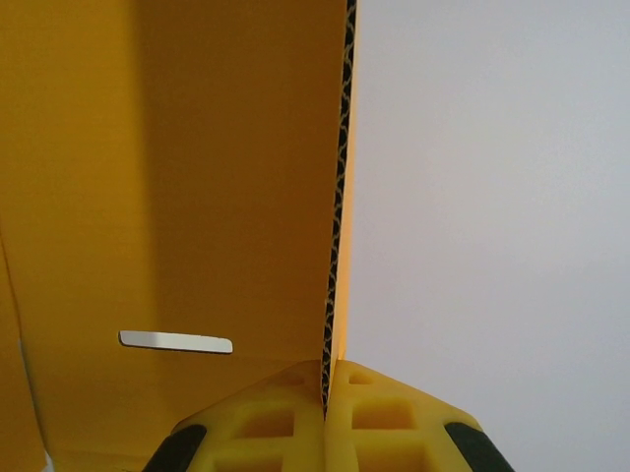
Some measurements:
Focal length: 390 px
Give me the depth of pixel (224, 277).
A. 0.063 m B. 0.099 m
B
What's the distance from my viewpoint to pixel (385, 421)?
A. 0.073 m B. 0.214 m C. 0.043 m D. 0.125 m
A
the depth at the paper box at (196, 196)?
A. 0.093 m B. 0.265 m C. 0.157 m D. 0.445 m
A
